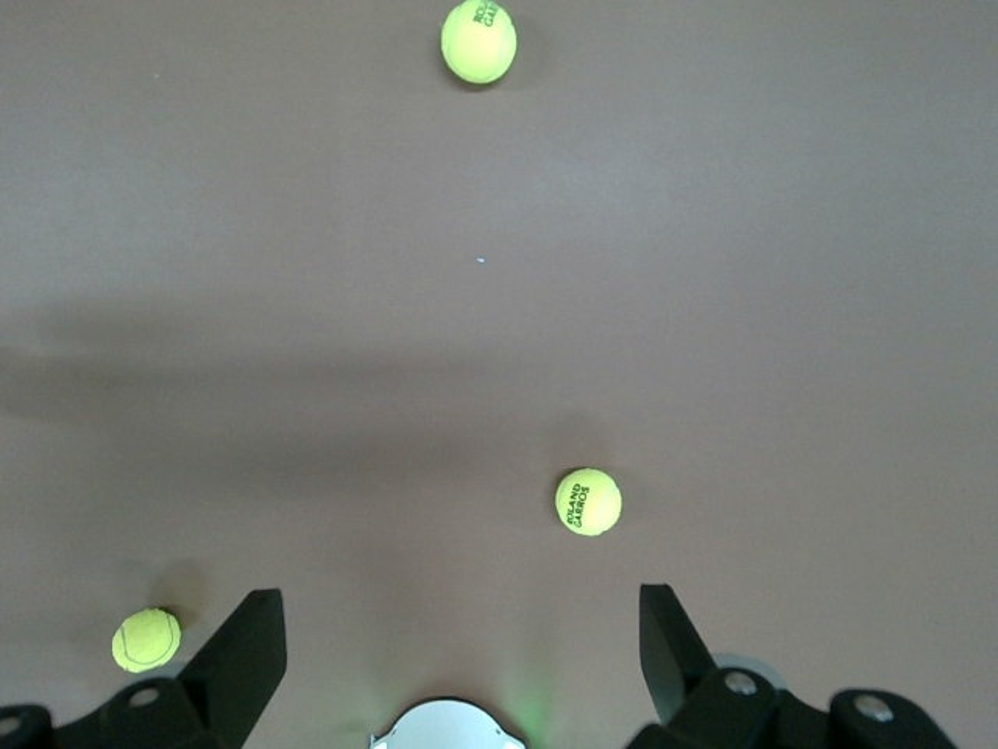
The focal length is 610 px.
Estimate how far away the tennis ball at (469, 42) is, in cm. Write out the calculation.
Physical span ≈ 6.6 cm
Edge pixels: (442, 42), (515, 42)
Apparent span = 515 − 442 = 73 px
Depth = focal length × physical span / apparent span = 610 × 6.6 / 73 = 55.2 cm
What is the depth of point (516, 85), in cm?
59.0
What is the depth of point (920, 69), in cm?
58.5
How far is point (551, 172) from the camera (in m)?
0.605
